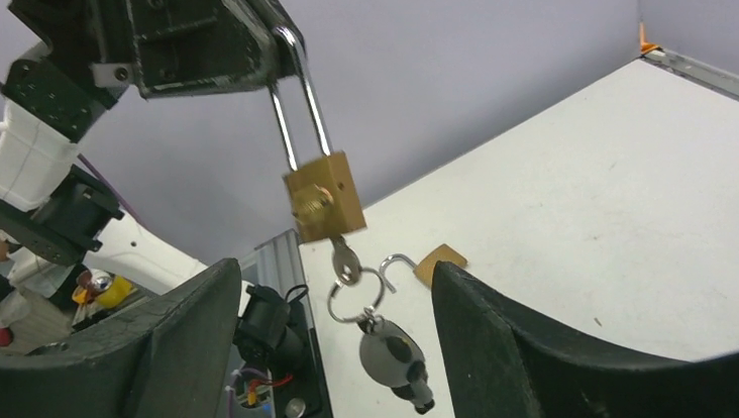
Q1. Which is farther out, the surface at [135, 103] or the surface at [470, 62]?
A1. Ranking the surface at [135, 103] and the surface at [470, 62] by depth, the farther comes out as the surface at [470, 62].

Q2. Assess if the surface at [452, 75] is at a larger distance from the camera than the surface at [90, 405].
A2. yes

Q3. What is the depth value of the surface at [705, 51]?
A3. The depth of the surface at [705, 51] is 28.5 inches.

Q4. What's the distance from my viewpoint to the surface at [159, 224]?
A4. The range from the camera to the surface at [159, 224] is 31.2 inches.

